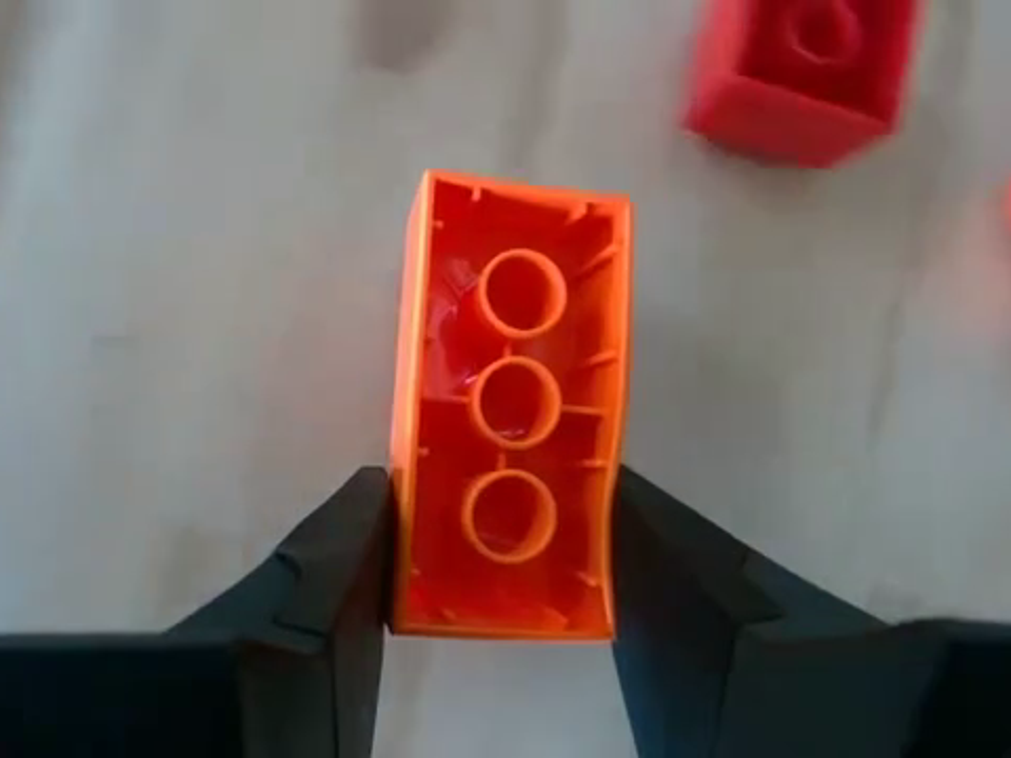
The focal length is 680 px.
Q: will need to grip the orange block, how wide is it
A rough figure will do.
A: ~32 mm
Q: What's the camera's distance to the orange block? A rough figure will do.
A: ~98 mm
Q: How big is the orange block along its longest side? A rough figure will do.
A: ~62 mm
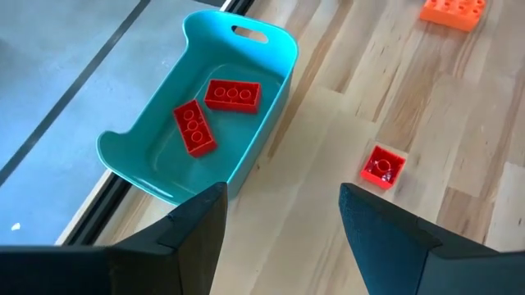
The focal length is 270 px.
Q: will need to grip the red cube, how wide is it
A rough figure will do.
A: ~31 mm
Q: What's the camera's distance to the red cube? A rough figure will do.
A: ~268 mm
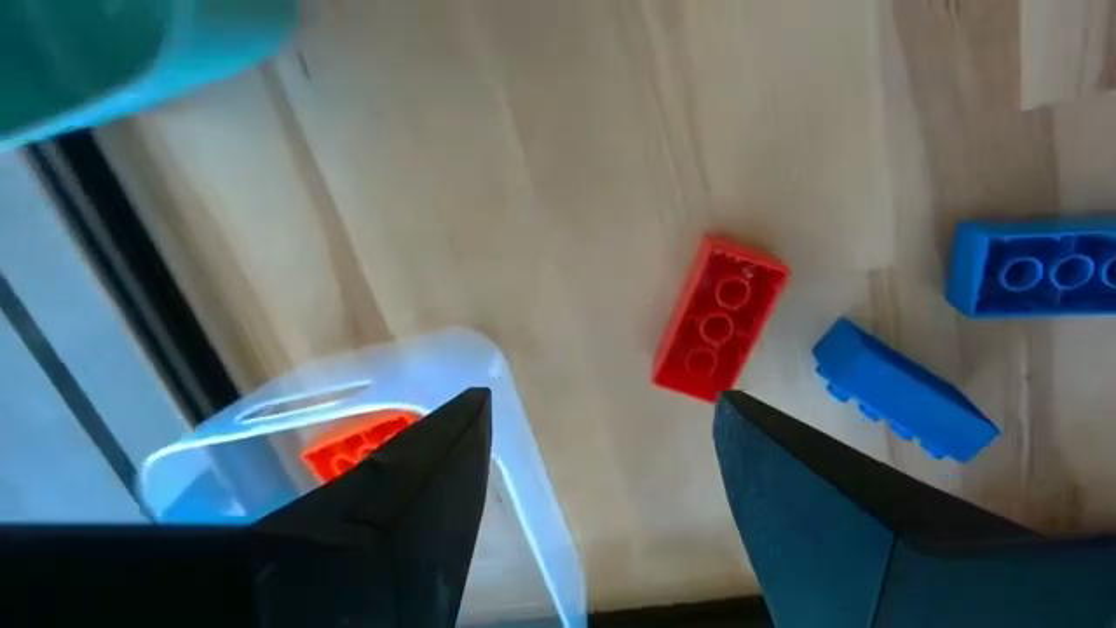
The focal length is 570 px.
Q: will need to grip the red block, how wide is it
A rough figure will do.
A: ~35 mm
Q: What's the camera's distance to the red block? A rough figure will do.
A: ~223 mm
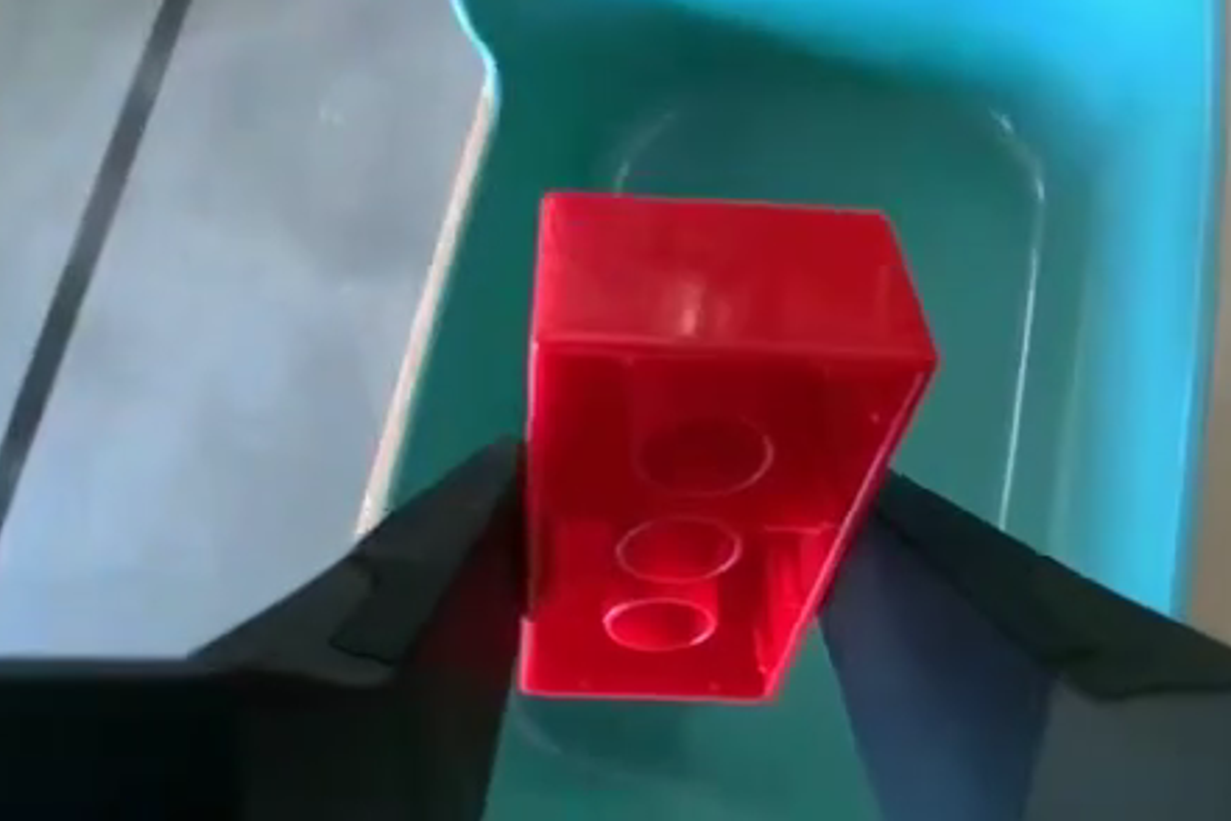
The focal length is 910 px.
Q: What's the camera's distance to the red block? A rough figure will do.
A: ~77 mm
